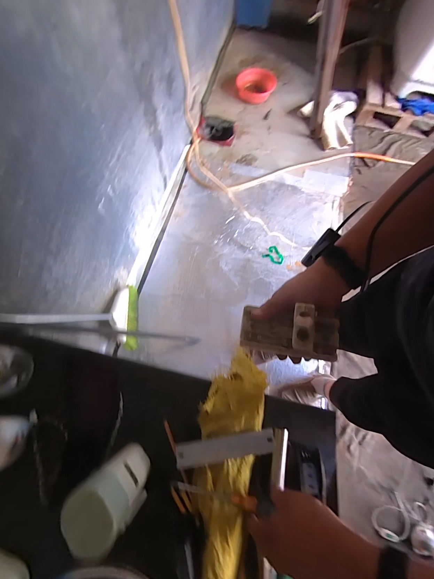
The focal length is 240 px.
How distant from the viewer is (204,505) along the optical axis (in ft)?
1.230

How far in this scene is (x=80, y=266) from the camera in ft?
2.556

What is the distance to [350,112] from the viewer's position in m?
1.474

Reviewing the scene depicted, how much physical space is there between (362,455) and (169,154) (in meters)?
1.616

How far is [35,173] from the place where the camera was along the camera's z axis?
1.785ft

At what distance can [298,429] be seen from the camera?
17.88 inches

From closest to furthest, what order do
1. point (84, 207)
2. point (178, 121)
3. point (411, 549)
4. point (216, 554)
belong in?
point (216, 554)
point (84, 207)
point (411, 549)
point (178, 121)

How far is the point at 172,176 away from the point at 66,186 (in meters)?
0.797

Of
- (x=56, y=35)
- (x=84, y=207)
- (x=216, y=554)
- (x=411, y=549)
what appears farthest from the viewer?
(x=411, y=549)

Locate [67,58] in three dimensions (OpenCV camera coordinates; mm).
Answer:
(-339, -524, 544)

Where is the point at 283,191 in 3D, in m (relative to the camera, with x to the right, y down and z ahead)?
(0.379, -0.562, 1.368)

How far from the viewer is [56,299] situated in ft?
2.254

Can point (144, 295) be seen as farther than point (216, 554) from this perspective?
Yes

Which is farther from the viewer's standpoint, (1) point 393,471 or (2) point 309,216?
(2) point 309,216

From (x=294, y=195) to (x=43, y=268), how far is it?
1.255 meters

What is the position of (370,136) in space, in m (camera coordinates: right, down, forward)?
(0.958, -0.955, 1.497)

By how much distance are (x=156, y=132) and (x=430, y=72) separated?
1.483m

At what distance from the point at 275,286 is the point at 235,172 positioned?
74.0 centimetres

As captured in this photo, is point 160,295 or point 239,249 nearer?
point 160,295

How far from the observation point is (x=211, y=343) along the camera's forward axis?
1.092 meters

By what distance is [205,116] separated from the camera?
156.0 centimetres

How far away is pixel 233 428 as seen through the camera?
0.417 meters

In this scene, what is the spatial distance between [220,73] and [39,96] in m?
1.537
